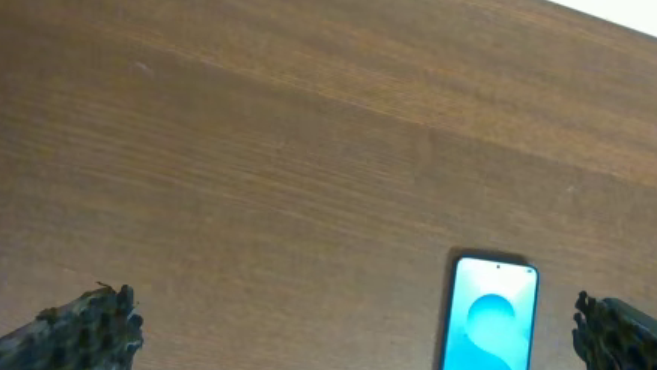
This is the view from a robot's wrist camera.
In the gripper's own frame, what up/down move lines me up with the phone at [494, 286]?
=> down: 21.4 centimeters
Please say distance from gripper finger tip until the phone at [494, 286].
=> around 34.3 centimeters
